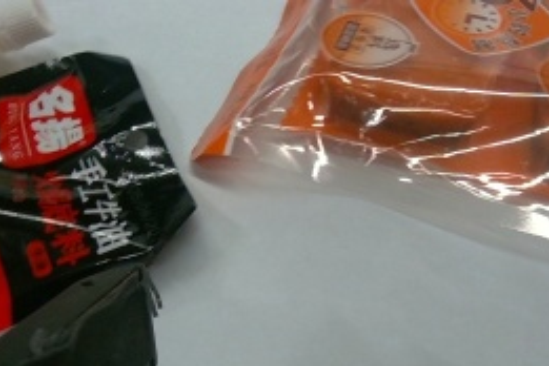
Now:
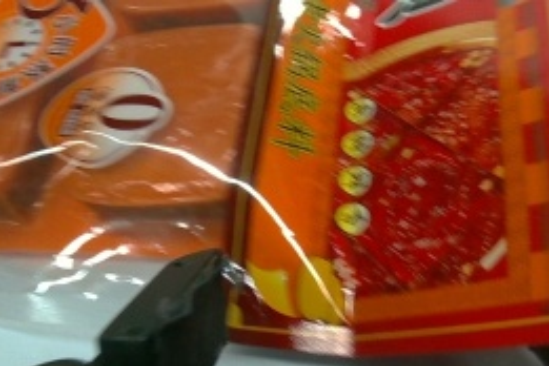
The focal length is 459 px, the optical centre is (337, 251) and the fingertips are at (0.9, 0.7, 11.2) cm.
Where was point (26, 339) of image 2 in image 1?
[476, 246]
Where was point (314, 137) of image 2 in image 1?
out of view
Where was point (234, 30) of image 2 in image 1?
out of view
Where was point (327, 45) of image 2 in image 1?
out of view
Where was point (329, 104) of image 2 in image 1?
out of view
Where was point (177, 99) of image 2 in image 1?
out of view
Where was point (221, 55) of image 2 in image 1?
out of view
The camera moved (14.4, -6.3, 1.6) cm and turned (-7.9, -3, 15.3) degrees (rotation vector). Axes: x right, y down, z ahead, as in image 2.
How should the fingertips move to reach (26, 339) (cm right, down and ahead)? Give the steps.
Match in image 1: (476, 246)
Lens distortion: small
Without the rotation = (476, 246) rotated by (7.9, 3, -15.3) degrees = (490, 141)
Parallax in x = 490 - 26 = 464 px
Pixels from centre = 490 - 337 = 153 px
Depth = (focal length · move right - pixels from centre · move ahead) / parallax = (459 · 14.4 - 153 · 1.6) / 464 = (6609.6 - 244.8) / 464 = 6364.8 / 464 = 13.7 cm
Right of the camera = (x - centre x) · depth / focal length = (26 - 337) · 13.7 / 459 = -9.3 cm
Down from the camera = (y - centre y) · depth / focal length = (339 - 251) · 13.7 / 459 = 2.6 cm
Offset = (right, down, depth) - fingertips = (-9.3, 2.6, 13.7) - (0.9, 0.7, 11.2) = (-10.2, 1.9, 2.5) cm
Is that point where the fingertips would close? no
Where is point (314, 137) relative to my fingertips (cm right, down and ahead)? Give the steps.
Match in image 1: out of view, so can't triangulate
Estimated depth ≈ 12.7 cm
Right of the camera = (x - centre x) · depth / focal length = (314 - 337) · 12.7 / 459 = -0.6 cm
Down from the camera = (y - centre y) · depth / focal length = (137 - 251) · 12.7 / 459 = -3.2 cm
Offset = (right, down, depth) - fingertips = (-0.6, -3.2, 12.7) - (0.9, 0.7, 11.2) = (-1.5, -3.9, 1.5) cm
Is that point where the fingertips would close? no
